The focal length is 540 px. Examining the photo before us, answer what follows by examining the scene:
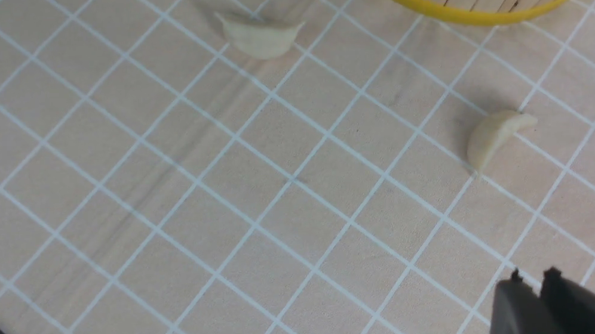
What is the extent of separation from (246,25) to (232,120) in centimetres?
7.0

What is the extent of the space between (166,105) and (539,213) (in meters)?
0.263

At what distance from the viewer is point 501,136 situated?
14.00 inches

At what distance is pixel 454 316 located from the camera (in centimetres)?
33.8

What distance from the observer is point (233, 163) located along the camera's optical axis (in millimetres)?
366

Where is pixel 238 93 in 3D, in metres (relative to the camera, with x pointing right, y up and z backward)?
(-0.041, 0.051, -0.380)

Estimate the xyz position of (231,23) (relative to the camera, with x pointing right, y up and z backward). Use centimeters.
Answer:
(-4.6, 10.1, -39.1)

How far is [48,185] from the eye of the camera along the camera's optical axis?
1.180 feet

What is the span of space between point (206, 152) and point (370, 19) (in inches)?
6.04

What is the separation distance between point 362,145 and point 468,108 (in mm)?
81

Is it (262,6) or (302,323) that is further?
(262,6)

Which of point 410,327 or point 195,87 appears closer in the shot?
point 410,327

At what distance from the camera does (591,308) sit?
9.1 centimetres

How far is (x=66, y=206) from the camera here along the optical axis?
0.356 meters

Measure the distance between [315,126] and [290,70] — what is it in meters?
0.046

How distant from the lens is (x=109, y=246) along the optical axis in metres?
0.349

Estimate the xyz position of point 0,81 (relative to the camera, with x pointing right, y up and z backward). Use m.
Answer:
(-0.201, 0.058, -0.380)

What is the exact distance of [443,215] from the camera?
357mm

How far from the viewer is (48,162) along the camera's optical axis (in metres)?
0.364

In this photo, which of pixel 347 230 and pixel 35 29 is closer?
pixel 347 230

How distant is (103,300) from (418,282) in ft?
0.651
